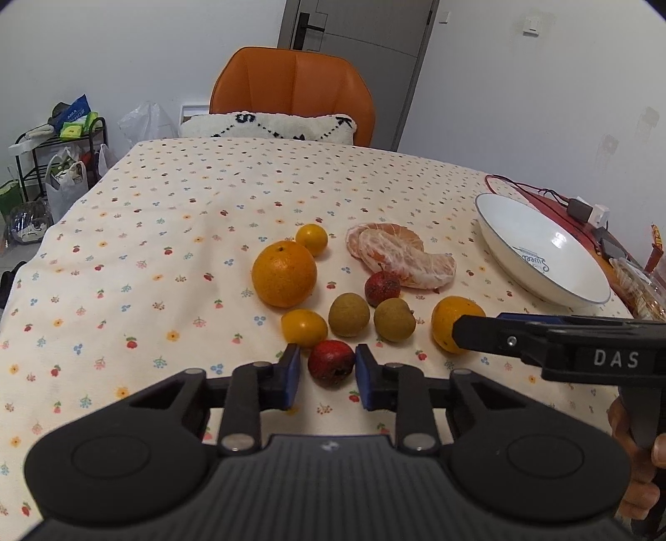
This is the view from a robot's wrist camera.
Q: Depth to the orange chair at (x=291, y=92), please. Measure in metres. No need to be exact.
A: 0.79 metres
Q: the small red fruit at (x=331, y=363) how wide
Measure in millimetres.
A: 25 millimetres
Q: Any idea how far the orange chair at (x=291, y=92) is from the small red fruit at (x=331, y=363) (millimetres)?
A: 875 millimetres
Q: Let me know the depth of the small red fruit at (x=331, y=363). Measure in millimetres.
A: 153 millimetres
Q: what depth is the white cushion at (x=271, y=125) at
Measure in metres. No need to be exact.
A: 0.70 metres
